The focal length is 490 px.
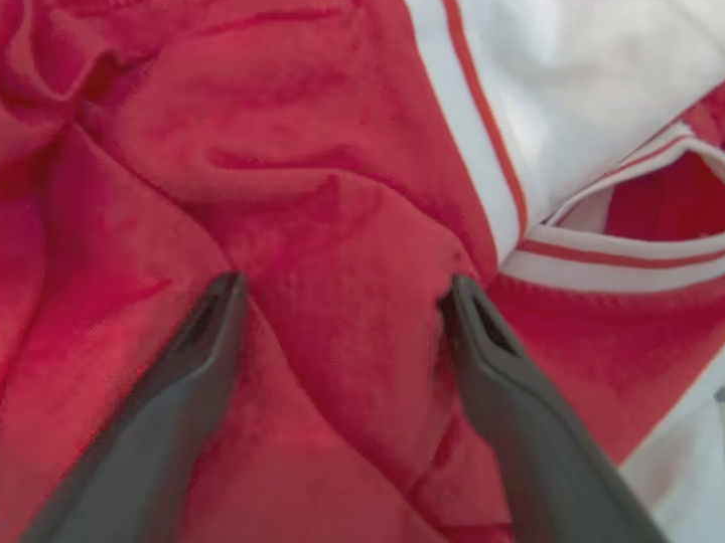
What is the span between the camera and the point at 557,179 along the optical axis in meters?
0.128

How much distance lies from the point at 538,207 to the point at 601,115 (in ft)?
0.092

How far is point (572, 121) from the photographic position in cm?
12.9

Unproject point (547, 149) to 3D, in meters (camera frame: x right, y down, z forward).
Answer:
(0.046, -0.030, 0.128)

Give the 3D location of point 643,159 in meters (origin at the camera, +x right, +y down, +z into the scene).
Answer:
(0.071, -0.028, 0.130)

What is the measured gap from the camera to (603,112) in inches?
5.03

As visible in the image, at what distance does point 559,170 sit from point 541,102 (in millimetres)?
18

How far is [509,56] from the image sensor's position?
0.129 meters

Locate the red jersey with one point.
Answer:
(310,147)

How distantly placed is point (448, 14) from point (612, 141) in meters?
0.052

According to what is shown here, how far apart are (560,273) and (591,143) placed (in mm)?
34

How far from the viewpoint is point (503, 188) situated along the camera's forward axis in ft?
0.402

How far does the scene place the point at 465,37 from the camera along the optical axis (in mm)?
127

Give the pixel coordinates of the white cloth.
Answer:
(592, 47)

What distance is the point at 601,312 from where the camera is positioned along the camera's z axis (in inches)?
4.89

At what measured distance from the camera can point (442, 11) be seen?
0.418ft
